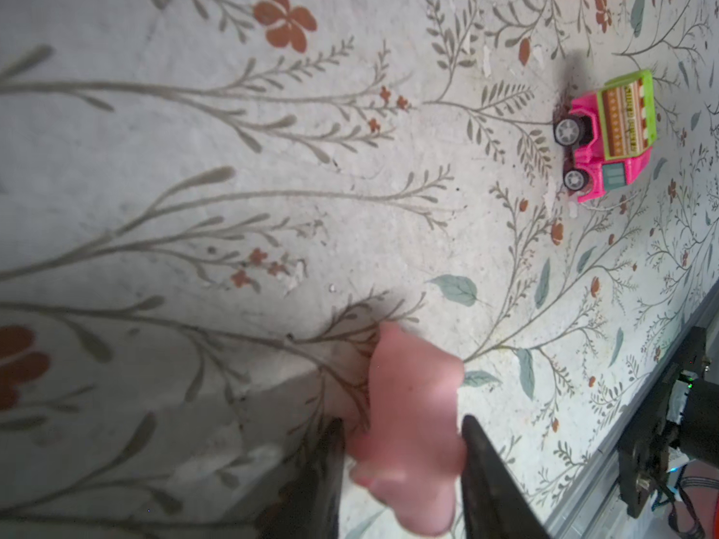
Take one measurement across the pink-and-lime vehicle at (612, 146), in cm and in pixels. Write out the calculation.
Actual span ≈ 4.2 cm
Endpoints: (597, 91), (624, 186)
Span in the image = sqrt((624 - 597)^2 + (186 - 91)^2) = 99 px
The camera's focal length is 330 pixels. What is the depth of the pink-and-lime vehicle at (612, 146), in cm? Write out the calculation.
Depth = focal length * actual span / span in the image = 330 * 4.2 / 99 = 14.0 cm
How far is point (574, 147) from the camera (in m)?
0.157
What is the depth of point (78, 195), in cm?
6.1
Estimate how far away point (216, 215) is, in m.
0.075
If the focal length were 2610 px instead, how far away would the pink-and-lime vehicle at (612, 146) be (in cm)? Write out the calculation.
Depth = focal length * actual span / span in the image = 2610 * 4.2 / 99 = 110.7 cm
